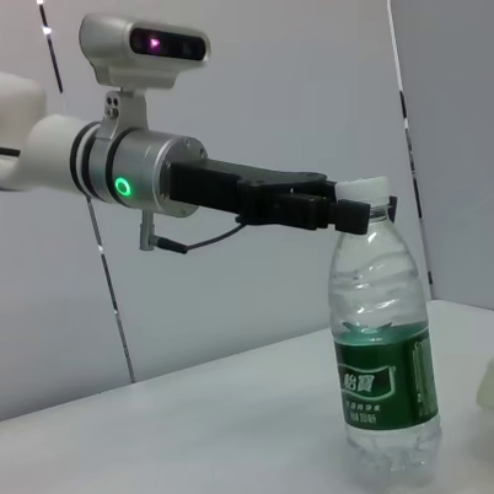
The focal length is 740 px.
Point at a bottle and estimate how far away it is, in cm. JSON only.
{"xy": [377, 295], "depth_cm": 44.5}
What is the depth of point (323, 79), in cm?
90.0
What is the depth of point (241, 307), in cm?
91.4
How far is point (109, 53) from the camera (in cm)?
46.2
